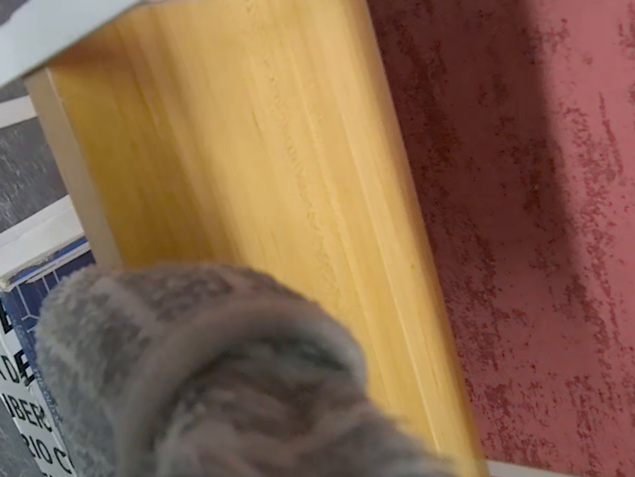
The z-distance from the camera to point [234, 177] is 16.2 cm.
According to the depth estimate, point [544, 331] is 52.1 cm from the camera.
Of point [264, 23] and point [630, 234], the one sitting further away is point [630, 234].
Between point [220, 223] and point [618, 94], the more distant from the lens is point [618, 94].
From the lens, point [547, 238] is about 48.2 cm away.
